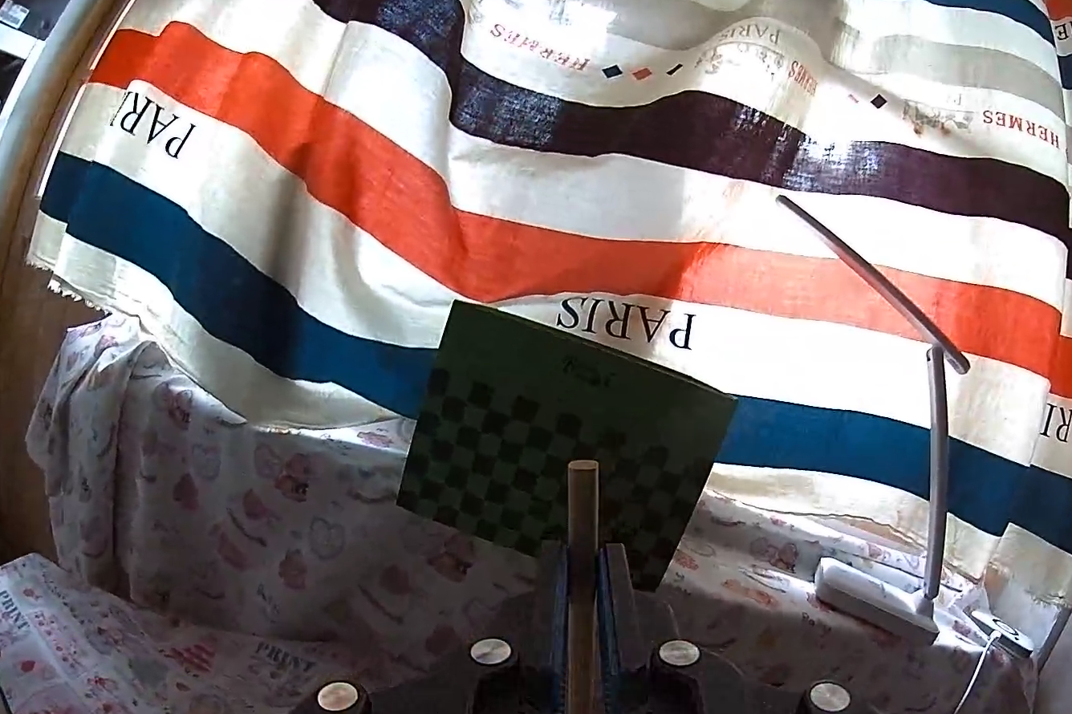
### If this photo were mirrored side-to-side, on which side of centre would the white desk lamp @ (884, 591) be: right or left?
Left

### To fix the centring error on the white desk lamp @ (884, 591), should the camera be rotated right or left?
Right

